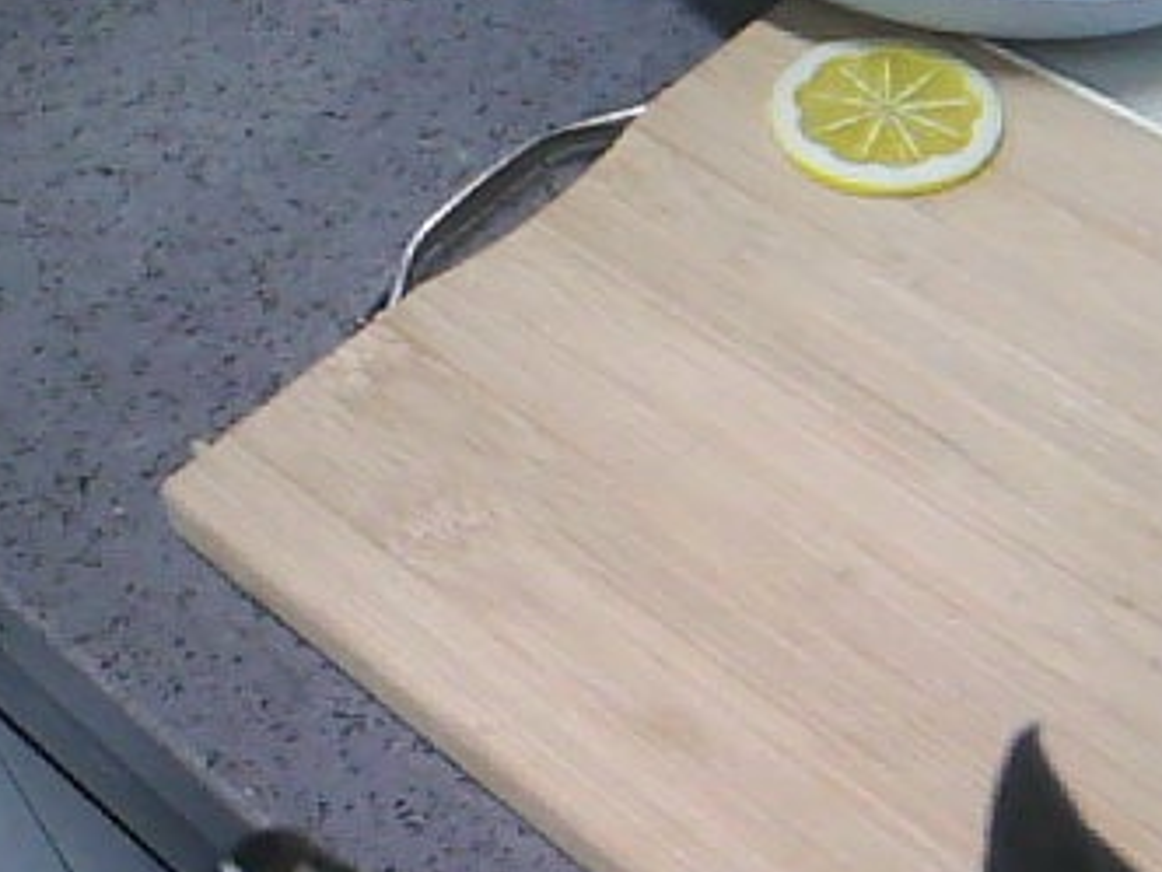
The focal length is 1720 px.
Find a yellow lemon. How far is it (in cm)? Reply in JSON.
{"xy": [880, 117], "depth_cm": 43.5}
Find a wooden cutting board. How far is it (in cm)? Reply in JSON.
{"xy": [761, 492], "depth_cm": 36.7}
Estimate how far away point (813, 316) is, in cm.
39.8
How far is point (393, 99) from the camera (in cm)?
46.7
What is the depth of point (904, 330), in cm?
39.6
